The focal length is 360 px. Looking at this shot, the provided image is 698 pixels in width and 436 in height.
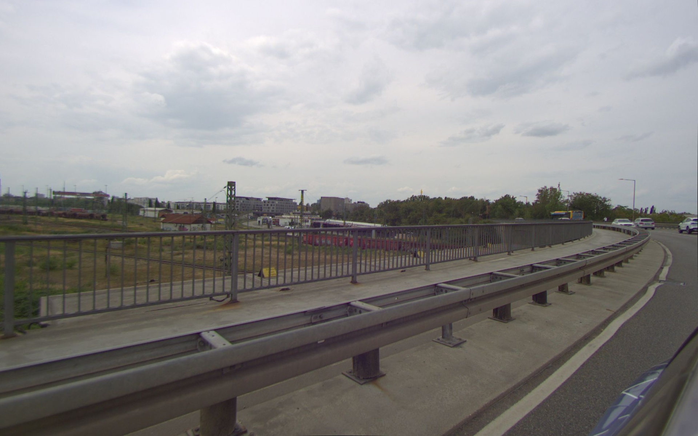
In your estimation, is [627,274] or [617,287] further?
[627,274]

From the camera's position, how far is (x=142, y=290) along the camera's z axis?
40011 mm

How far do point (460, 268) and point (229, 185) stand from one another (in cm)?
1818

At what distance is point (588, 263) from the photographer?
641 centimetres

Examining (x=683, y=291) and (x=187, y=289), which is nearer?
(x=683, y=291)

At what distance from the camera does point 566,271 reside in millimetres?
5758

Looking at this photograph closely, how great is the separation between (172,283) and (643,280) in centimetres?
4570

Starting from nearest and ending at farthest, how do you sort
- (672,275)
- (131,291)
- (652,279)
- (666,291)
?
(666,291)
(652,279)
(672,275)
(131,291)

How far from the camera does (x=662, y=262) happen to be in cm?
1142

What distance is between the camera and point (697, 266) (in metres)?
11.0

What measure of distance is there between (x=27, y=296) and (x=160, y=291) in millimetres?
11132

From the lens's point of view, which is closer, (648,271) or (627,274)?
(627,274)

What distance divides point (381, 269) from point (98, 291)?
36.7 metres

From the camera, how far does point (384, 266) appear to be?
8429 mm

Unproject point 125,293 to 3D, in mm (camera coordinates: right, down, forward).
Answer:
(-22819, 7996, 37682)

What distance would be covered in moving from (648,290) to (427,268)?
438 cm

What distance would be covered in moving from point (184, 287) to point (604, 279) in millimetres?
42423

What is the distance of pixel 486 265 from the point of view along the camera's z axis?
9.08 m

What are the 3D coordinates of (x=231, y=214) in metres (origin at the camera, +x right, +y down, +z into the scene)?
(-7.27, 0.06, 23.28)

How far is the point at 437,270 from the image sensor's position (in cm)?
798

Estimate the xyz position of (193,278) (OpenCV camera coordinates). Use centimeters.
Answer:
(-1957, 811, 4681)

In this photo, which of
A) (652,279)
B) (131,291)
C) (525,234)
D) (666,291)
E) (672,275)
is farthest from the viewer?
(131,291)

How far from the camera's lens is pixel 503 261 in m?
9.89
